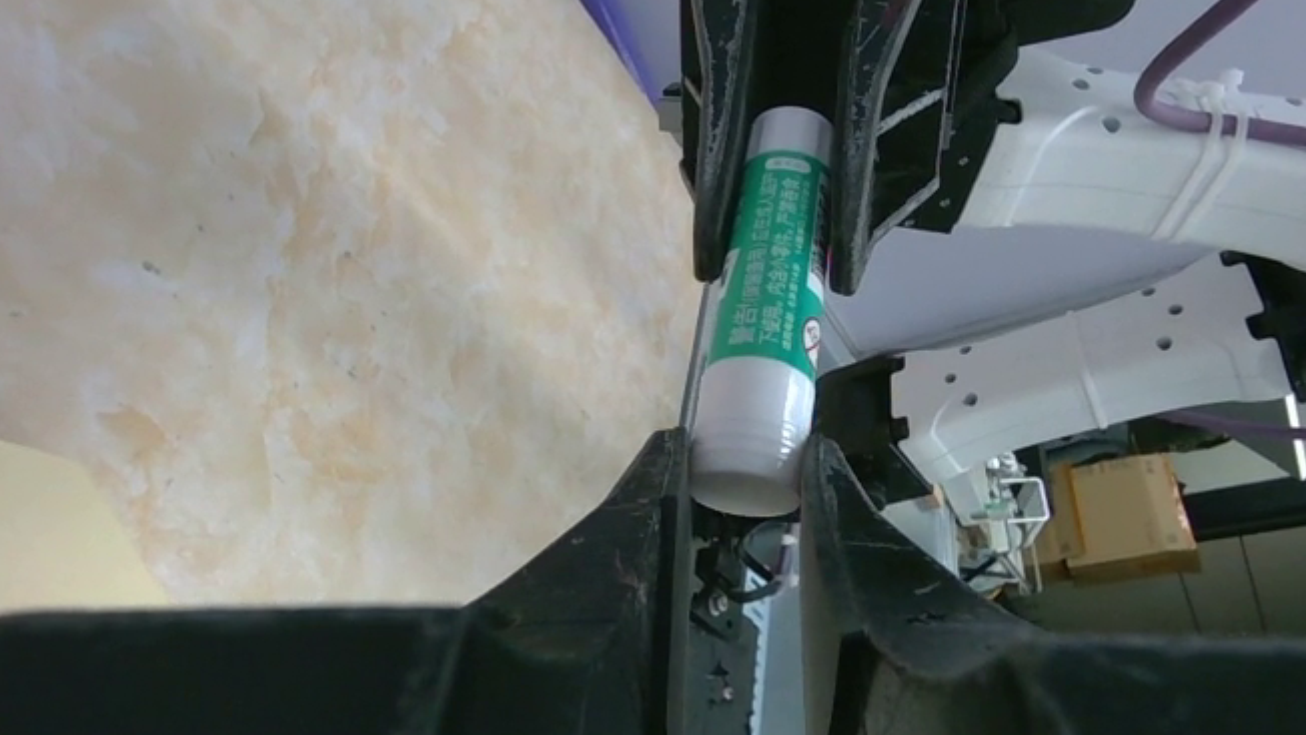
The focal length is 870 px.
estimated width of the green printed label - 0.7 inches.
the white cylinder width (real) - 0.7 inches.
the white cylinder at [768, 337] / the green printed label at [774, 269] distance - 0.6 inches.
